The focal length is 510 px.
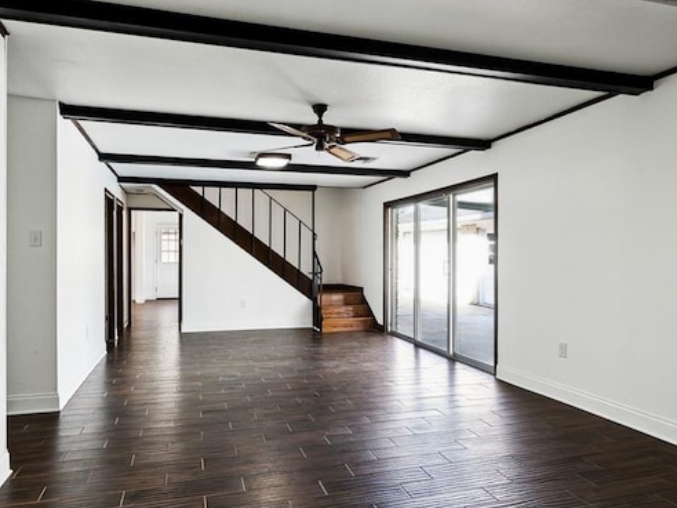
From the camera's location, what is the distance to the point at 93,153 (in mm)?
5793

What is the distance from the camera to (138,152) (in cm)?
616

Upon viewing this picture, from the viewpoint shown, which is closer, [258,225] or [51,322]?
[51,322]

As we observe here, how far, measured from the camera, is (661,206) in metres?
3.64

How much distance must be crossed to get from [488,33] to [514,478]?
2.56 m

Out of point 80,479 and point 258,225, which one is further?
point 258,225

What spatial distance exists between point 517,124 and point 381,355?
3.24m

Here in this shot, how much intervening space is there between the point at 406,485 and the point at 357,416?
48.5 inches

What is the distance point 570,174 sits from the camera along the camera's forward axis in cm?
449

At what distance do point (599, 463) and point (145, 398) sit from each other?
11.7ft

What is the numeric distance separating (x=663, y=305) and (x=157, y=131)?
15.4 feet

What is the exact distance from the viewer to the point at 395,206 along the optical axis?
812cm

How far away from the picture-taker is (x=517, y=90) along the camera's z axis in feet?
13.1

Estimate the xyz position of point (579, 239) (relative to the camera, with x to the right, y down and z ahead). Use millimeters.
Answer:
(2057, -124, 4387)

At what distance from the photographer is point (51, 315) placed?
13.1 ft

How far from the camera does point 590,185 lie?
168 inches

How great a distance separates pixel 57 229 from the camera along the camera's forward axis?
4.05 m

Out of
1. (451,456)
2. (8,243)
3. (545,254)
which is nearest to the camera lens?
(451,456)

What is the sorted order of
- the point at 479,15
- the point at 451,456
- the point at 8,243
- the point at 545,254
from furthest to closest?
the point at 545,254 > the point at 8,243 > the point at 451,456 > the point at 479,15

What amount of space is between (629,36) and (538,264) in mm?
2319

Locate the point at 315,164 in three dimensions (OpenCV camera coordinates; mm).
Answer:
(-332, -1249, 7109)

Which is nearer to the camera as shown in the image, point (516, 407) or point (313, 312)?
point (516, 407)

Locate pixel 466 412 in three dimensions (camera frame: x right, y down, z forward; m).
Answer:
(1.05, 1.29, 4.20)
